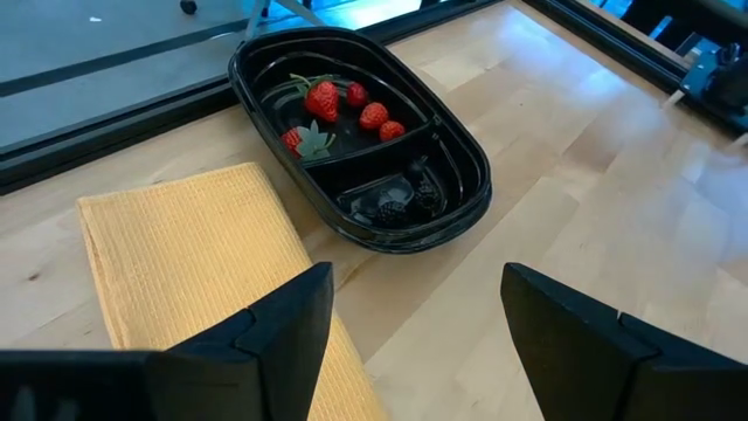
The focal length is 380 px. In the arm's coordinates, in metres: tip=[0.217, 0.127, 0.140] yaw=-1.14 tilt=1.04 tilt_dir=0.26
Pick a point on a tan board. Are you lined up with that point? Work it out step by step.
Tan board: at (175, 244)
Where the gripper would land if it went straight down: (334, 387)
Gap right in the image ~ -0.101 m
Gap up in the image ~ 0.071 m
Image right, in the arm's axes = (cos(yaw), sin(yaw)) = (cos(-1.14), sin(-1.14)) = (0.418, -0.909)
Image up, in the arm's axes = (-sin(yaw), cos(yaw)) = (0.909, 0.418)
Move = gap right * image right + gap up * image up = -0.101 * (0.418, -0.909) + 0.071 * (0.909, 0.418) = (0.022, 0.121) m
Target = tip + move = (0.217, 0.127) + (0.022, 0.121) = (0.239, 0.248) m
Length of the move = sqrt(0.022**2 + 0.121**2) = 0.123 m
Lined up (within 0.02 m)? 0.123 >= 0.02, so no
